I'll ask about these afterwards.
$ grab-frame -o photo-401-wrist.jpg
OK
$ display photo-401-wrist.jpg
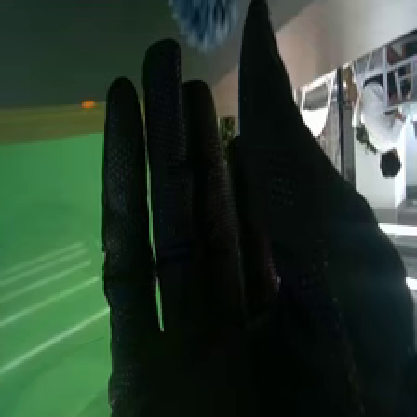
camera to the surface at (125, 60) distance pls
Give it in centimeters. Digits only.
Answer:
17.8
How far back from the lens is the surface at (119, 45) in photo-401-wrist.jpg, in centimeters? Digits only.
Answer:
16.3
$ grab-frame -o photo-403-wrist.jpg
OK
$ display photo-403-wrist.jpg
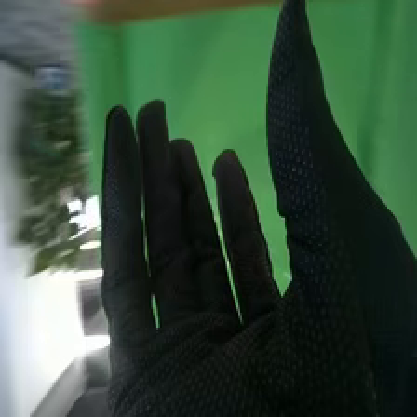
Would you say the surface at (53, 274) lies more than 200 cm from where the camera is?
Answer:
yep
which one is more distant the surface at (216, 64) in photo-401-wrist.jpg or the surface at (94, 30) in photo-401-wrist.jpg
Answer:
surface at (216, 64) in photo-401-wrist.jpg
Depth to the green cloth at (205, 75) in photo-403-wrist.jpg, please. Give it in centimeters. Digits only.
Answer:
42.8
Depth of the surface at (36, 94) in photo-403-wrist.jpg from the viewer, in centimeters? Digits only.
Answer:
238.1
